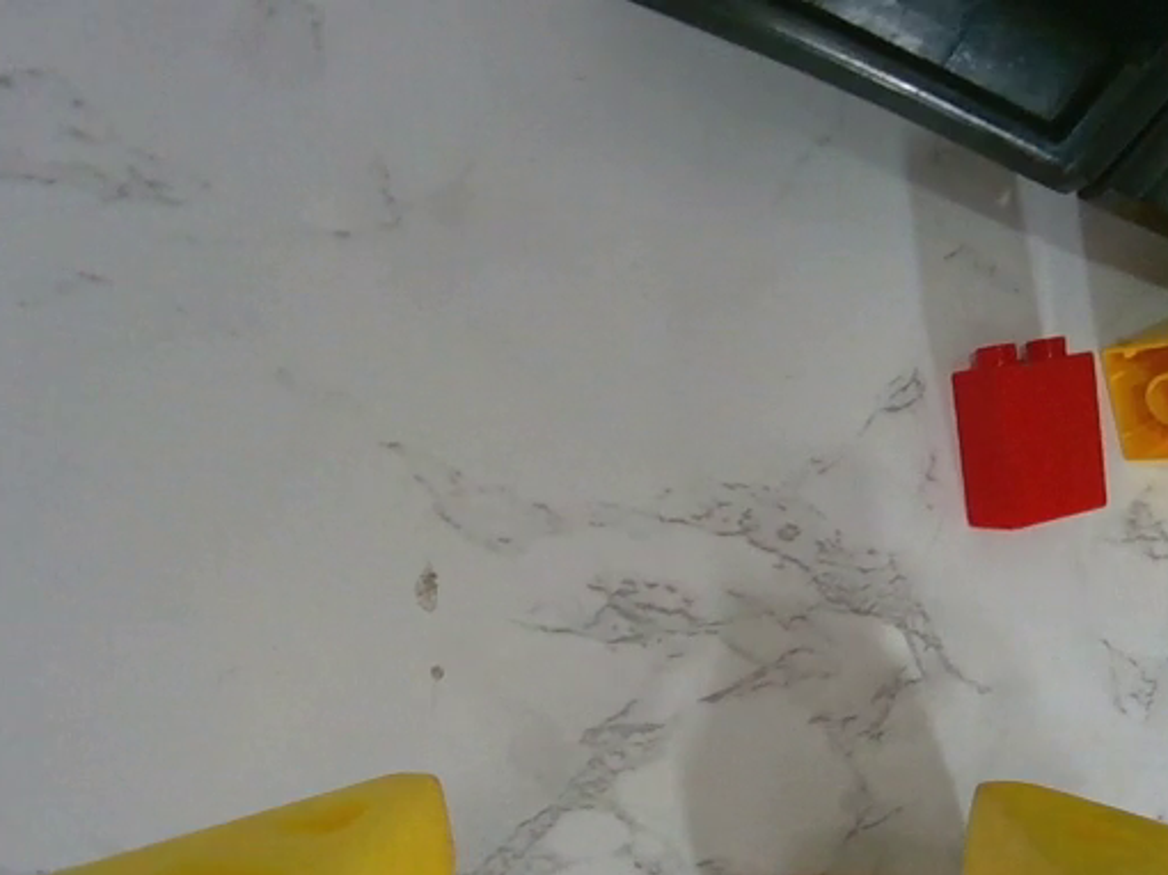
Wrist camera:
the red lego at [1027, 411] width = 0.03 meters
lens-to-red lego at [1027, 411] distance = 0.21 meters
